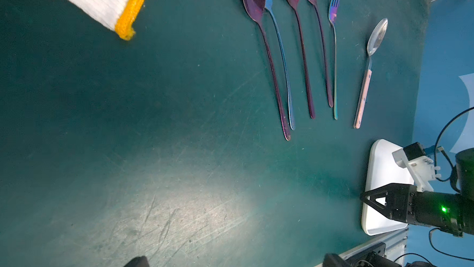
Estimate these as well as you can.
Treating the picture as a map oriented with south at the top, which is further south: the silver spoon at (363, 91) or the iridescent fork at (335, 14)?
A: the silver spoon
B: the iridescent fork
B: the iridescent fork

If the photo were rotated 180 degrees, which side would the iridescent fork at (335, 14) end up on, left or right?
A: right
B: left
B: left

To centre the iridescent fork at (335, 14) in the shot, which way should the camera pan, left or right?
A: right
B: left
A: right

